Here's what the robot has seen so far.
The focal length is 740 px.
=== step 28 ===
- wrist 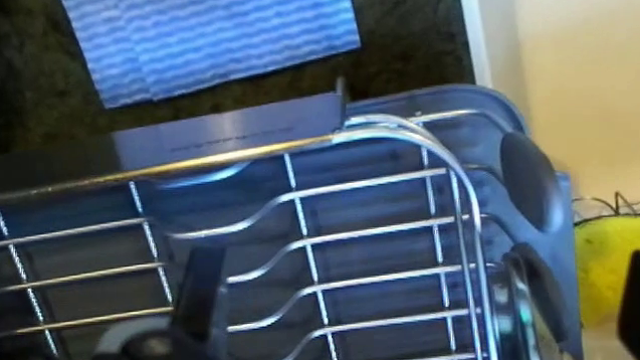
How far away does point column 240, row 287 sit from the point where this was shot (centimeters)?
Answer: 45.2 cm.
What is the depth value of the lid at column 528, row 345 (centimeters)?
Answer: 27.2 cm.
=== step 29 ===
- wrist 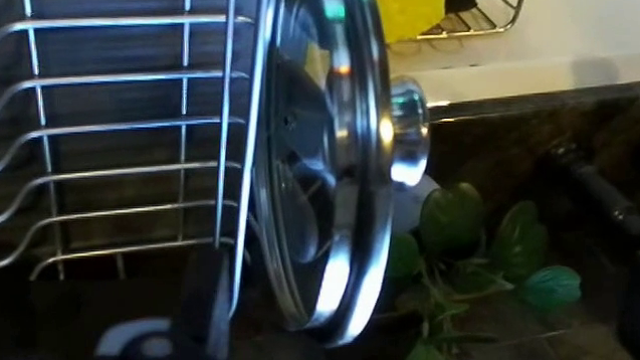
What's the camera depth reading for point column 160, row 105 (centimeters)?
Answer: 38.8 cm.
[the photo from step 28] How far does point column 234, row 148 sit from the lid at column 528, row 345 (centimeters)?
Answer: 15.7 cm.
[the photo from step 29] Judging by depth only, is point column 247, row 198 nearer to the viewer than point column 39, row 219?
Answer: Yes.
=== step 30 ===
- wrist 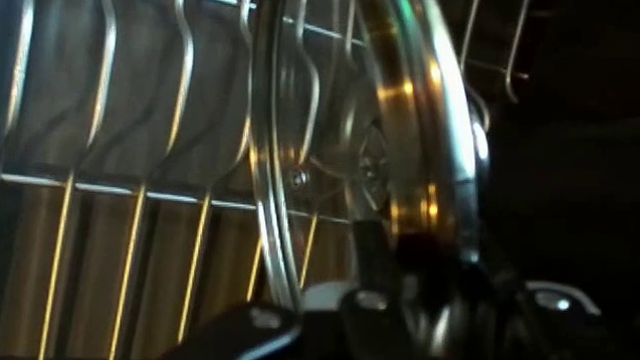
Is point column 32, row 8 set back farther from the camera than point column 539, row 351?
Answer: Yes.
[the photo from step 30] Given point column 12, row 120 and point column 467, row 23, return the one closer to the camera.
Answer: Point column 12, row 120.
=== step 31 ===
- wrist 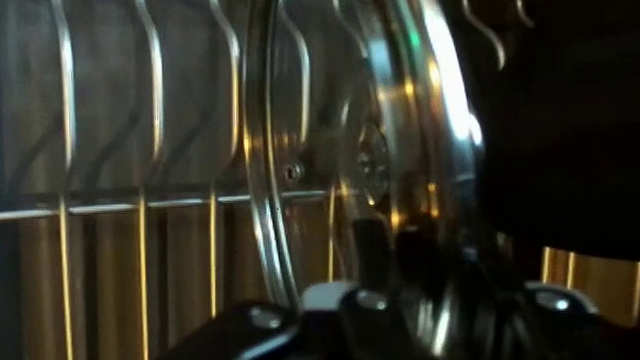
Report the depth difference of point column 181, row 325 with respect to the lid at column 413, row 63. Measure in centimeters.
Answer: 16.2 cm.
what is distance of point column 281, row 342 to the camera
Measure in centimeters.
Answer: 11.4 cm.
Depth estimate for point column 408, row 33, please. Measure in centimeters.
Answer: 16.4 cm.
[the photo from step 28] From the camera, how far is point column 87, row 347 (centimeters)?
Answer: 46.9 cm.
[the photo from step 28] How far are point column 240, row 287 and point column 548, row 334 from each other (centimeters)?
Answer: 21.4 cm.
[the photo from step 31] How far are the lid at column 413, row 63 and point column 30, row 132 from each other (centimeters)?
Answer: 18.5 cm.
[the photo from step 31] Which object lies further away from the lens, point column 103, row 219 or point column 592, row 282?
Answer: Point column 592, row 282.
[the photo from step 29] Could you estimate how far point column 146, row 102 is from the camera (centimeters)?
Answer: 38.4 cm.
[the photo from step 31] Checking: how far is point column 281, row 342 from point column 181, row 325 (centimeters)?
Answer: 22.3 cm.
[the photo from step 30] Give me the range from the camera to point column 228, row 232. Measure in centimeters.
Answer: 35.3 cm.
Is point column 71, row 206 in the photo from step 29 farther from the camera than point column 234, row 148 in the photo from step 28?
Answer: Yes.
